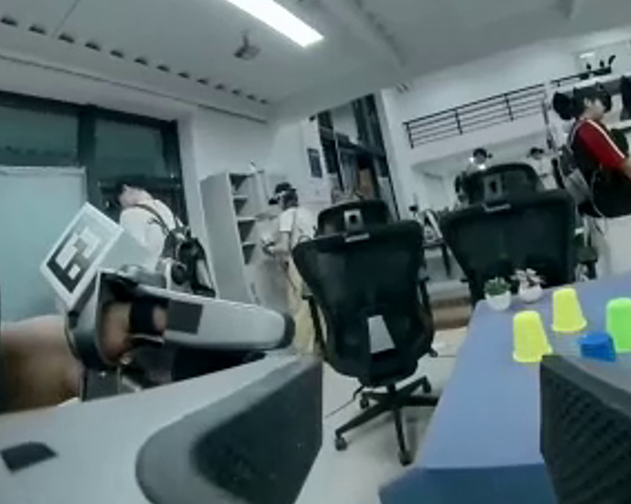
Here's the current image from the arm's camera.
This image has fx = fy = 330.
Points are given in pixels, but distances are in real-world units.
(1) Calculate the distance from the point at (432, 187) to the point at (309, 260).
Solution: 443.8 centimeters
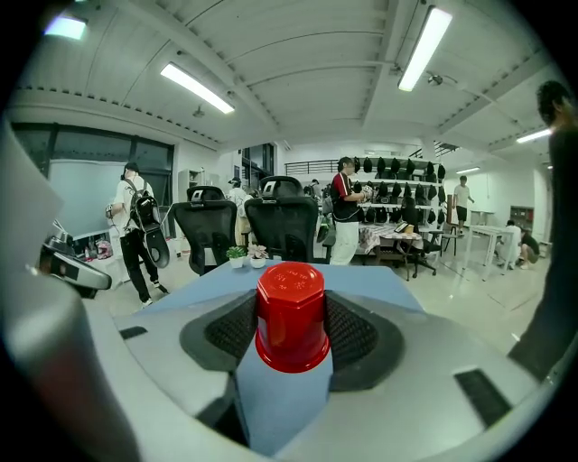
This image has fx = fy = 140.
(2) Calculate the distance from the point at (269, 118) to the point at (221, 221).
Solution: 251.7 centimeters
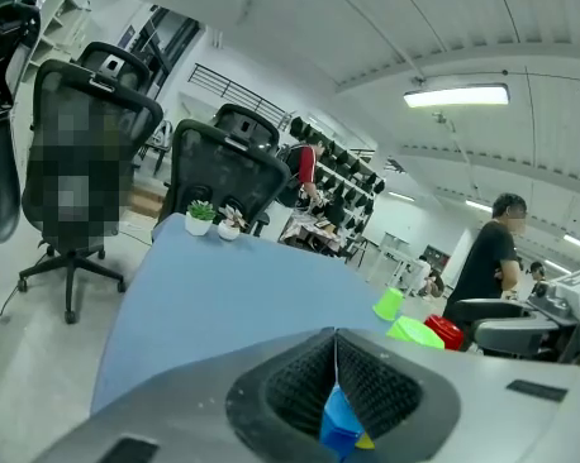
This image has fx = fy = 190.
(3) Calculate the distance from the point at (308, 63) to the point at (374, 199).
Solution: 255.6 centimeters
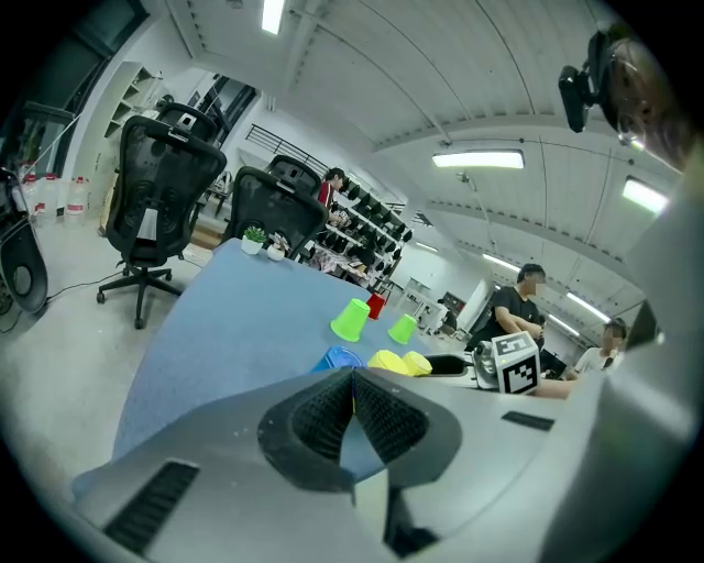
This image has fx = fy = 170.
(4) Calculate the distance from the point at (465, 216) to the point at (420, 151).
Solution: 161.5 centimeters
